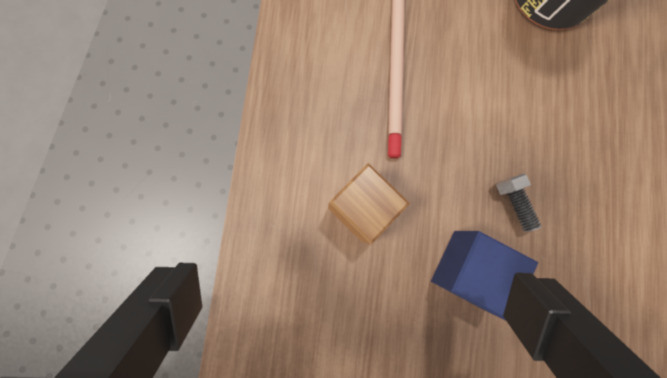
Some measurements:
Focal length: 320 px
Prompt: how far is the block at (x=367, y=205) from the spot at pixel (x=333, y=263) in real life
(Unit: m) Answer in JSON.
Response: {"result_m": 0.051}

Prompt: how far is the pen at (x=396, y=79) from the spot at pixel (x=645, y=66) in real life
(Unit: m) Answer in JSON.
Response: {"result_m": 0.161}

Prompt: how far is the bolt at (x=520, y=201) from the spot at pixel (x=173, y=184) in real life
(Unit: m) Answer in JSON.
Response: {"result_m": 0.195}

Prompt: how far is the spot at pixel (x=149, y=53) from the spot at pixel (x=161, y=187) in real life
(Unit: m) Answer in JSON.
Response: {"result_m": 0.082}

